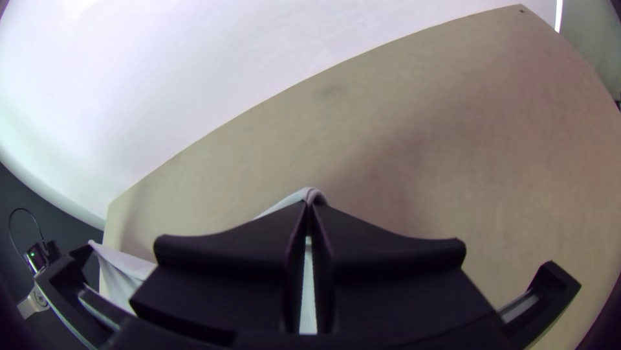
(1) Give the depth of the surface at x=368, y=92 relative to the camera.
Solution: Approx. 206 millimeters
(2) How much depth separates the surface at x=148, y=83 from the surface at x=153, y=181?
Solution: Approx. 118 millimeters
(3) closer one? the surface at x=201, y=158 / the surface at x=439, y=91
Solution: The surface at x=439, y=91
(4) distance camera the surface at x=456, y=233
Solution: Approx. 112 millimeters
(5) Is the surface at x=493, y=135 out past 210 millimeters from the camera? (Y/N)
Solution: N
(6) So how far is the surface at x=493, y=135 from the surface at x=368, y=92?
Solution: Approx. 123 millimeters
